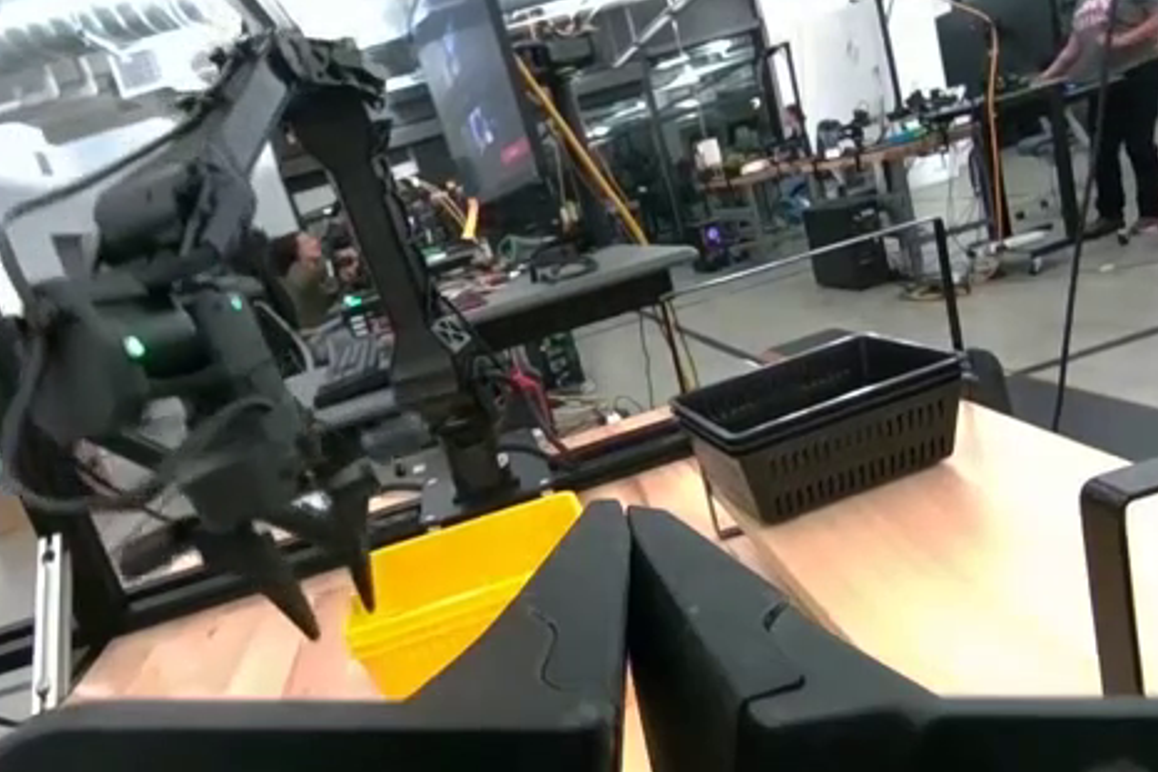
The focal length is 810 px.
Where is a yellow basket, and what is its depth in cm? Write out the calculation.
Position in the image: (451, 574)
Opposite edges: (356, 658), (533, 501)
Apparent span = √((533 - 356)² + (658 - 501)²) = 237 px
Actual span ≈ 15.8 cm
Distance from the camera = focal length · actual span / apparent span = 810 · 15.8 / 237 = 54.0 cm
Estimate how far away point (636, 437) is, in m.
0.798
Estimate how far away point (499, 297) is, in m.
1.176
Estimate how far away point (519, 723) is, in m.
0.035
